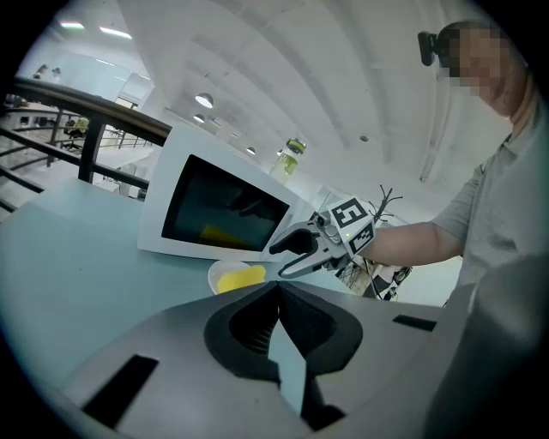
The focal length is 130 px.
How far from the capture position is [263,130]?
190.51 inches

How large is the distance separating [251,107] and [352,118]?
10.842ft

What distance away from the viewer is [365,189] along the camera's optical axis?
3822mm

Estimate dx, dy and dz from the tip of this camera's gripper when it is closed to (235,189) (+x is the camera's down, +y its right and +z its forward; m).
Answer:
(-0.112, -0.090, 0.149)

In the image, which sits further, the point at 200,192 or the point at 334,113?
the point at 334,113

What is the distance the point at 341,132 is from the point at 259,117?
9.797 ft

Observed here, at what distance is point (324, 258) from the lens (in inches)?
8.11

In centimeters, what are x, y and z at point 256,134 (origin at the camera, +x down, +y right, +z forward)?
(-376.1, -81.0, 515.2)

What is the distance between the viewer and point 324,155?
449.5 cm

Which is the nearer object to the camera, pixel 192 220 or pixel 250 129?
pixel 192 220

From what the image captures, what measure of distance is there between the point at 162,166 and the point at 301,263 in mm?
281

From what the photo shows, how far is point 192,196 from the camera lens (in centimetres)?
21.5

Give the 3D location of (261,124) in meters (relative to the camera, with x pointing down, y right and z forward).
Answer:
(-3.749, -0.554, 4.502)

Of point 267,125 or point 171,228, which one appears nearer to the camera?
point 171,228

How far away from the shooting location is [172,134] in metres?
0.148

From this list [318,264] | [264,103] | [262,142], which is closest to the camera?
[318,264]

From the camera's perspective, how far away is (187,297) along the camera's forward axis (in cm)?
18.5

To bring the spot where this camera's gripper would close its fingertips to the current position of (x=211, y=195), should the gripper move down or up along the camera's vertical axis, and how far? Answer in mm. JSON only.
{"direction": "up", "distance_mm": 97}

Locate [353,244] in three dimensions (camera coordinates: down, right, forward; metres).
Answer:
(0.044, 0.131, 0.194)

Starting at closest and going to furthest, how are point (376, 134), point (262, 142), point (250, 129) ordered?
1. point (376, 134)
2. point (250, 129)
3. point (262, 142)

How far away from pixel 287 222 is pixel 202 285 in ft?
0.924

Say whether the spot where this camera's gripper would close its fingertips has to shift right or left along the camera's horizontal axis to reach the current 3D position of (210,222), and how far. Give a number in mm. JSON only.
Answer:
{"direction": "left", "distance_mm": 146}

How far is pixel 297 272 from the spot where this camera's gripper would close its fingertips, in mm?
108

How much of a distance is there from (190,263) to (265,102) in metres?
4.818

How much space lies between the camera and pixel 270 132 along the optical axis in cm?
483.5

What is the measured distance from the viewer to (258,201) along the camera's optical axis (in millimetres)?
305

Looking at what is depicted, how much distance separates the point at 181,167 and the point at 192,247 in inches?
6.63
